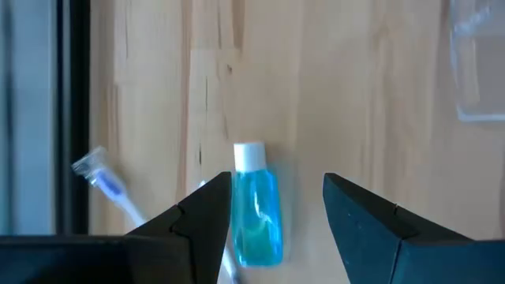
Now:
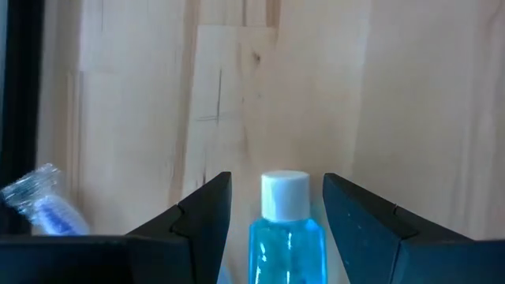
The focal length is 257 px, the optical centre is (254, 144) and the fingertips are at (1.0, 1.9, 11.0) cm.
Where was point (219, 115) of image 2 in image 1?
[207, 109]
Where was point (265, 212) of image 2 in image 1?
[237, 166]
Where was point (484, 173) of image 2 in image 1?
[380, 137]
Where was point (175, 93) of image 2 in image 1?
[178, 96]
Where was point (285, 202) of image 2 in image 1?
[249, 159]
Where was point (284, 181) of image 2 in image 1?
[248, 146]
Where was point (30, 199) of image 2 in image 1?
[89, 170]
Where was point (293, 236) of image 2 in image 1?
[255, 180]
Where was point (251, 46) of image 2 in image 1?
[225, 61]
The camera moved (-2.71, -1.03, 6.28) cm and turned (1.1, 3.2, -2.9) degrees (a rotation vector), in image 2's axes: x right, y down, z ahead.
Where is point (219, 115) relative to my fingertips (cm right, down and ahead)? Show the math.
In image 1: (207, 109)
Lens distortion: small
Corrected for the turn = (207, 109) rotated by (-1.1, -3.2, 2.9) degrees = (194, 111)
Disparity in x = 194 − 219 = -25 px
Pixels from centre = 194 − 254 = -60 px
Depth = (focal length × move right − pixels from centre × move ahead) / disparity = (257 × (-2.71) − (-60) × 6.28) / (-25) = (-696.47 − (-376.8)) / (-25) = -319.67 / (-25) = 12.8 cm
Right of the camera = (x − centre x) × depth / focal length = (219 − 254) × 12.8 / 257 = -1.7 cm
Down from the camera = (y − centre y) × depth / focal length = (115 − 144) × 12.8 / 257 = -1.4 cm
Offset = (right, down, depth) − fingertips = (-1.7, -1.4, 12.8) − (1.0, 1.9, 11.0) = (-2.7, -3.3, 1.8) cm
Between the fingers? no
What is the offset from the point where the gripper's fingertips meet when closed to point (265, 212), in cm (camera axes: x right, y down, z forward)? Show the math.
In image 1: (237, 166)
Lens distortion: small
Corrected for the turn = (237, 166) rotated by (-1.1, -3.2, 2.9) degrees = (221, 170)
Disparity in x = 221 − 265 = -44 px
Pixels from centre = 221 − 254 = -33 px
Depth = (focal length × move right − pixels from centre × move ahead) / disparity = (257 × (-2.71) − (-33) × 6.28) / (-44) = (-696.47 − (-207.24)) / (-44) = -489.23 / (-44) = 11.1 cm
Right of the camera = (x − centre x) × depth / focal length = (265 − 254) × 11.1 / 257 = 0.5 cm
Down from the camera = (y − centre y) × depth / focal length = (212 − 144) × 11.1 / 257 = 2.9 cm
Offset = (right, down, depth) − fingertips = (0.5, 2.9, 11.1) − (1.0, 1.9, 11.0) = (-0.5, 1.0, 0.1) cm
Between the fingers? maybe
